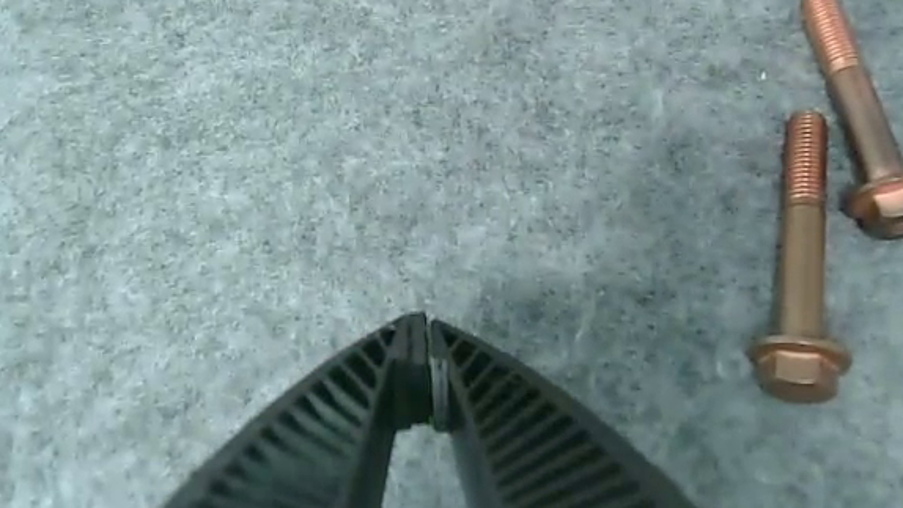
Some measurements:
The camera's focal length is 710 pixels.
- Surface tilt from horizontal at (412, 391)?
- 50 deg
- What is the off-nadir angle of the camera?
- 23 deg
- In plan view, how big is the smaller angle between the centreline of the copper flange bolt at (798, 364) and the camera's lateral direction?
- 80 deg
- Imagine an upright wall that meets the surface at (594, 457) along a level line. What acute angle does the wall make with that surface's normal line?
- 45 deg
